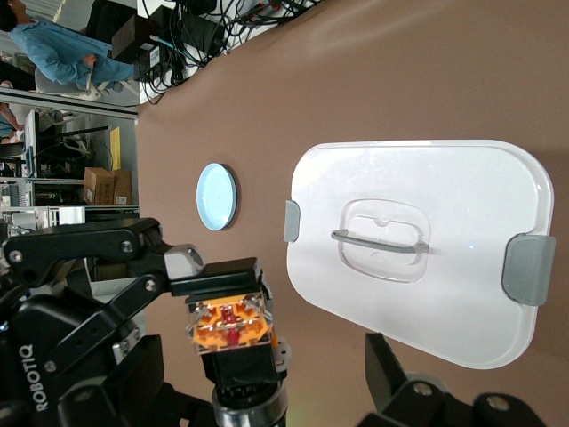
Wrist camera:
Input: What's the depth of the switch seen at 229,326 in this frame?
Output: 152 mm
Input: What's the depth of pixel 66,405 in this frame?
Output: 100 mm
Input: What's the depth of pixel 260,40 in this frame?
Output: 810 mm
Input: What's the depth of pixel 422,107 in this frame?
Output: 534 mm
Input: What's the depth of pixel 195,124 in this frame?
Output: 1040 mm
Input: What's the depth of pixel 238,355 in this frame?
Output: 154 mm
